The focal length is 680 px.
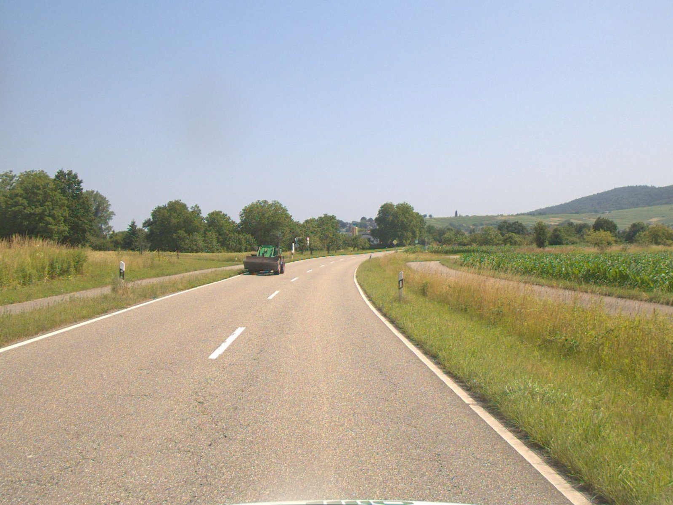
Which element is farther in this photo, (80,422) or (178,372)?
(178,372)

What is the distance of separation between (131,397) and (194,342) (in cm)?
434

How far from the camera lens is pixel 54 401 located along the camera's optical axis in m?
6.77

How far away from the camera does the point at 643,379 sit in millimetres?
7534

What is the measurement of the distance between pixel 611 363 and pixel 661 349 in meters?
0.98

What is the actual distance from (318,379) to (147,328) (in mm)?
5708

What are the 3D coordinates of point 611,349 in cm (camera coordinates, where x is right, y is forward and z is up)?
(353, 880, -119)

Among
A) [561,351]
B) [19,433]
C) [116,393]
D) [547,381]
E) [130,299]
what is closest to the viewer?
[19,433]

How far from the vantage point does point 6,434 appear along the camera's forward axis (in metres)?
5.51

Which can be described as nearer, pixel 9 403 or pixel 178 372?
pixel 9 403

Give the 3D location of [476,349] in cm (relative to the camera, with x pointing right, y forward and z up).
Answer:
(203, 994, -134)

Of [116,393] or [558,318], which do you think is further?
[558,318]

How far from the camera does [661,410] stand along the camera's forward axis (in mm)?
6272

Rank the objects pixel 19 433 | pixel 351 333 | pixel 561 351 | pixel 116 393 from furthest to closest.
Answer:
pixel 351 333, pixel 561 351, pixel 116 393, pixel 19 433

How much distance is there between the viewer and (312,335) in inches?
504

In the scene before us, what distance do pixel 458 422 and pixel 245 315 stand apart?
33.0 feet

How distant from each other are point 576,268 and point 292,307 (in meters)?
14.2

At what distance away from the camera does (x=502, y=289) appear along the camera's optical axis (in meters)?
14.5

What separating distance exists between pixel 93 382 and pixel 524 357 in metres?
5.72

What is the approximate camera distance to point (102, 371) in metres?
8.48

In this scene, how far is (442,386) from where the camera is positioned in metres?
8.16

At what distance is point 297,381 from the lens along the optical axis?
8145 mm

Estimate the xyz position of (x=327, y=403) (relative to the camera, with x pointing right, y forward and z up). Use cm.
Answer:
(-10, 709, -150)
